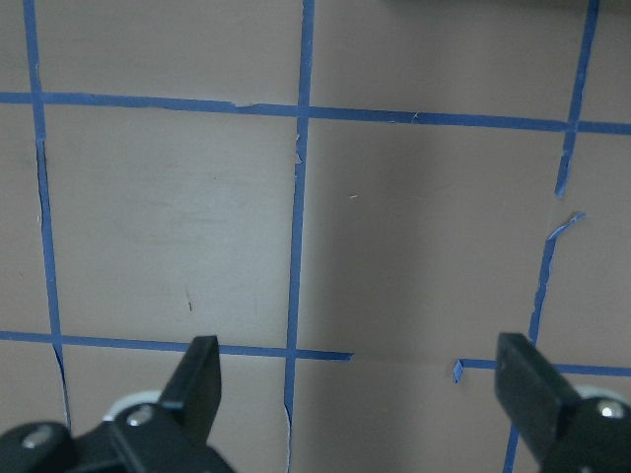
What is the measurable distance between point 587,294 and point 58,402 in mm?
552

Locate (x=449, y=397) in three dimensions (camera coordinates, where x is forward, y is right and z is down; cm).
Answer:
(47.7, 13.0, 16.8)

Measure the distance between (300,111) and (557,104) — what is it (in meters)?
0.227

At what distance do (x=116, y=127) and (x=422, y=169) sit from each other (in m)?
0.280

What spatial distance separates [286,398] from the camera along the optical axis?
481 millimetres

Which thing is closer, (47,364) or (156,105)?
(156,105)

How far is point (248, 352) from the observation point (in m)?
0.469

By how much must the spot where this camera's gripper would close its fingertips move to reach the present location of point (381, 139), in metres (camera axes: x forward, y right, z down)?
(0.256, 0.040, -0.125)

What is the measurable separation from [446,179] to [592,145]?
13.2cm

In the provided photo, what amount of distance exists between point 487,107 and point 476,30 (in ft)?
0.216

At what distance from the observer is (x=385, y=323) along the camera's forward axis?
459mm

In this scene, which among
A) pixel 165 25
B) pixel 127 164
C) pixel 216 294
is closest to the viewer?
pixel 165 25

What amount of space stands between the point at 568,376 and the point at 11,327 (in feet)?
1.867

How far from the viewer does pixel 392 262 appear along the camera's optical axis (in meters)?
0.443

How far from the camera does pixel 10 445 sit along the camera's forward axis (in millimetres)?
90

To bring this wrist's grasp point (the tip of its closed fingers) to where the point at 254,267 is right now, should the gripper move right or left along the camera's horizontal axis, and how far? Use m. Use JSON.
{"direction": "left", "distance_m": 0.078}

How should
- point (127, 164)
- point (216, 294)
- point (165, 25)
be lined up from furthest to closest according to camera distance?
point (216, 294) → point (127, 164) → point (165, 25)

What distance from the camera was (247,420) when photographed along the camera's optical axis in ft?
1.602

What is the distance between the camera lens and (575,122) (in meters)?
0.408

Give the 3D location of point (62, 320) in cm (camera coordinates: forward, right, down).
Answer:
(46.4, -26.3, 8.7)

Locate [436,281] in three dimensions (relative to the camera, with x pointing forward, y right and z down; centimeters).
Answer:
(44.7, 10.9, 4.5)

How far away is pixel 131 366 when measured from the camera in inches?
18.70

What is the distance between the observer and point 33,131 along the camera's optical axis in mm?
419

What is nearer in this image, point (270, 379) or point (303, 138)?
point (303, 138)

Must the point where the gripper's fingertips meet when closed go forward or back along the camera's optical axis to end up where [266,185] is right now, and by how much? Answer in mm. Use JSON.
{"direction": "forward", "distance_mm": 268}

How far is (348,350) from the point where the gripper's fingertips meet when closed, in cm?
31.7
